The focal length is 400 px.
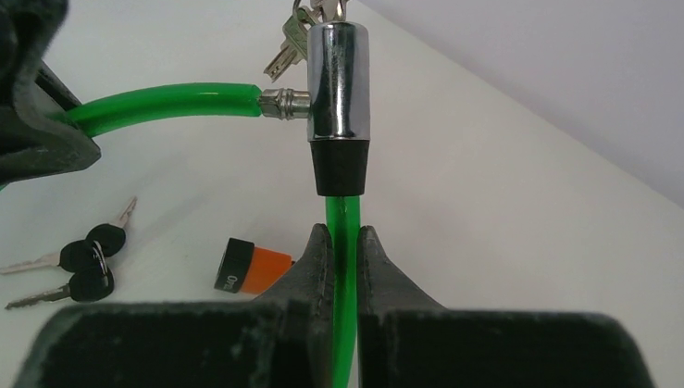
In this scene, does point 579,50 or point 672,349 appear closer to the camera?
point 672,349

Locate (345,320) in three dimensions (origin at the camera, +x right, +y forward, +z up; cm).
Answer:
(0.1, 13.3, -4.2)

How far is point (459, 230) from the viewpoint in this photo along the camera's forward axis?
14.68 inches

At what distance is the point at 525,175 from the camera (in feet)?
1.49

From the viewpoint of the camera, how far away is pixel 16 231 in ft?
0.85

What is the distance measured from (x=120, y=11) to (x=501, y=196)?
456 millimetres

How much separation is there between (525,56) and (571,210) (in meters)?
0.22

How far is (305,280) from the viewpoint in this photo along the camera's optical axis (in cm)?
9.3

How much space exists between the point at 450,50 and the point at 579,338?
612mm

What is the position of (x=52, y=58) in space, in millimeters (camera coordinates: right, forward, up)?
(-262, 358, 122)

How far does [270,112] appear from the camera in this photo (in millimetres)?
141

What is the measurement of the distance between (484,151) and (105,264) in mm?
389

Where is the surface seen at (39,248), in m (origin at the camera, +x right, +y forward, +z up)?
(-0.194, 0.256, -0.035)

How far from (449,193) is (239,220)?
20.9 centimetres

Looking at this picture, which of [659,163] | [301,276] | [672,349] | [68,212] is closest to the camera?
[301,276]

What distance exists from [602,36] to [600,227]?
23.2 cm

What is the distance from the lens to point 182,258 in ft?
0.92

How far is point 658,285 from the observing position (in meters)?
0.41

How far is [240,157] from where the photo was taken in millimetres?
350

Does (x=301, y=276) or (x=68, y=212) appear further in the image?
(x=68, y=212)

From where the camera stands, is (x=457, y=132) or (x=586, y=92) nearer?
(x=457, y=132)

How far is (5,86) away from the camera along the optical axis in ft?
0.24

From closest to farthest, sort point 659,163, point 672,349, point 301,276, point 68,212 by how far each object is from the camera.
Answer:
point 301,276 → point 68,212 → point 672,349 → point 659,163
